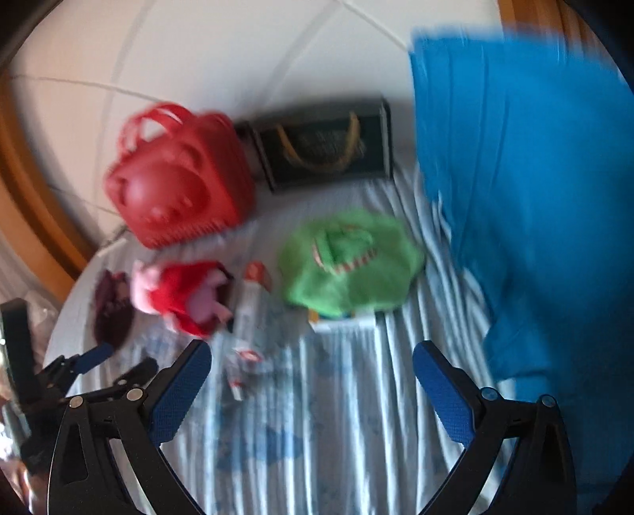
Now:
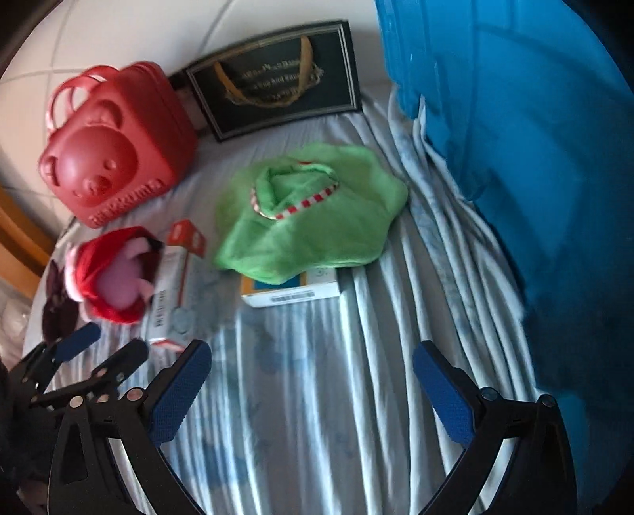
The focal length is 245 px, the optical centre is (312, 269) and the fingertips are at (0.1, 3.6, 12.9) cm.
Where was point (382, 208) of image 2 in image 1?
[407, 269]
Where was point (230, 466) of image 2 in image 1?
[288, 444]
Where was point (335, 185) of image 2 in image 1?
[374, 249]
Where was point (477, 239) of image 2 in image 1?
[468, 294]
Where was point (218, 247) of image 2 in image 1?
[288, 287]
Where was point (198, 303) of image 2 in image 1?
[268, 326]
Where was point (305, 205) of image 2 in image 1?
[355, 264]
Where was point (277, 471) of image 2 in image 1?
[325, 445]
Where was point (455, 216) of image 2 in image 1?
[455, 276]
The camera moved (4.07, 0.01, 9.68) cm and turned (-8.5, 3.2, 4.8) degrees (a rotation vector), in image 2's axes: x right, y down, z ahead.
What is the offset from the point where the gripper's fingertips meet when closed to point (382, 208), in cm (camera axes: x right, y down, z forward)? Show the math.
Same point in image 1: (407, 269)
Lens distortion: too large to triangulate
Depth ≈ 20.9 cm
Right of the camera ≈ 6.4 cm
Down from the camera ≈ -5.5 cm
Offset = (right, down, depth) − fingertips = (6.4, -5.5, 20.9) − (0.1, 3.6, 12.9) = (6.3, -9.1, 8.0) cm
Between the fingers? no
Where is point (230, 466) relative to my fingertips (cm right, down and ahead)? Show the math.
Same point in image 1: (288, 444)
Lens distortion: too large to triangulate
Depth ≈ 13.9 cm
Right of the camera ≈ -6.4 cm
Down from the camera ≈ 15.5 cm
Offset = (right, down, depth) − fingertips = (-6.4, 15.5, 13.9) − (0.1, 3.6, 12.9) = (-6.5, 11.9, 1.0) cm
Between the fingers? no
